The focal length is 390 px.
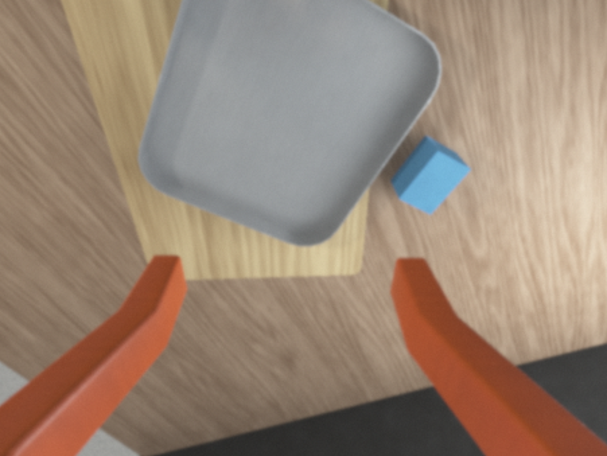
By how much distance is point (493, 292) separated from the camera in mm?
603

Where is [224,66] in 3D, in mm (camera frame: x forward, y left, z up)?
(396, 81, 164)

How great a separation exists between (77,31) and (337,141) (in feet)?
0.938

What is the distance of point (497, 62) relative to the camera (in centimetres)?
41.3

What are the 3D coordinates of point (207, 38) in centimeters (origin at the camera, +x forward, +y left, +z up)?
(38.0, 9.4, 18.5)

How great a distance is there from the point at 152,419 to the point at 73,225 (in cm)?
49.1

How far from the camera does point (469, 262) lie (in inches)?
22.33

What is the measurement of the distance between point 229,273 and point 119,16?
0.338 meters

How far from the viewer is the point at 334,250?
0.543 meters

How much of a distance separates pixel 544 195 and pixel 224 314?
474mm

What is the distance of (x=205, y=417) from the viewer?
78.3 cm

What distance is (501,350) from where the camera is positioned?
686 mm

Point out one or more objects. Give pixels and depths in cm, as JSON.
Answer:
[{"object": "tray", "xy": [280, 92], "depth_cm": 41.3}, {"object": "block", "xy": [428, 175], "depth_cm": 43.3}]

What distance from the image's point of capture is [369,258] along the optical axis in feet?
1.821

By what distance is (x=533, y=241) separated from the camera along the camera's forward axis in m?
0.549
